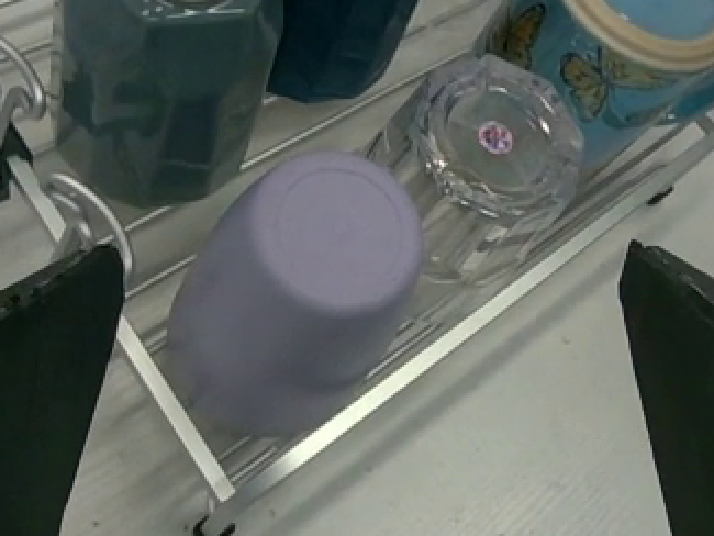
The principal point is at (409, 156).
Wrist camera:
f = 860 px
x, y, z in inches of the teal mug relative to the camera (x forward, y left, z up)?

[12.4, -3.1, 2.1]

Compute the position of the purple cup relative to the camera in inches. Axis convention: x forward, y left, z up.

[9.2, 1.2, -1.5]

